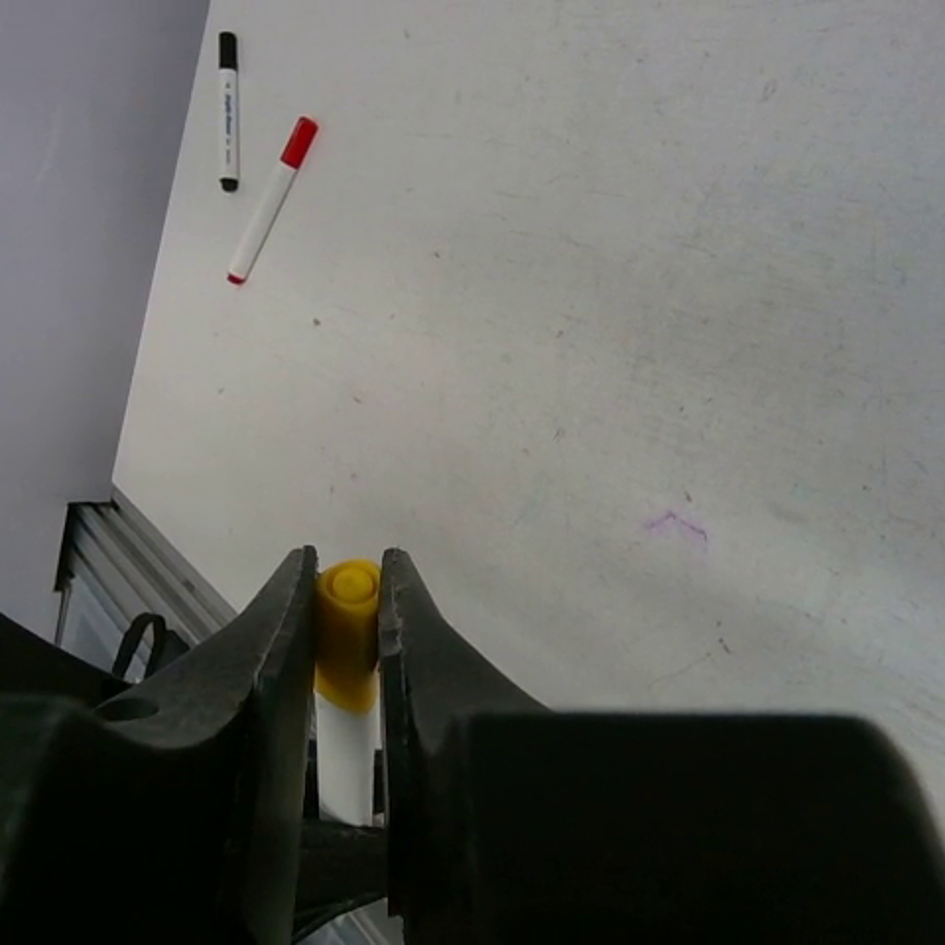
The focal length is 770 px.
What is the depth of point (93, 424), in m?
0.747
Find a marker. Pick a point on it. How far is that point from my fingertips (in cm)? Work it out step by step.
Where the fingertips would meet: pixel (351, 570), depth ≈ 14.9 cm
Marker: pixel (302, 136), depth ≈ 49.5 cm
Ahead = object depth - fingertip depth = 49.5 - 14.9 = 34.6 cm
Right of the fingertips ≈ -4.7 cm
Down from the fingertips ≈ -24.0 cm
Distance = √(ahead² + right² + down²) = √(34.6² + (-4.7)² + (-24.0)²) = 42.4 cm
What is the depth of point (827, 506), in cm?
25.9
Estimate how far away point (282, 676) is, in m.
0.090
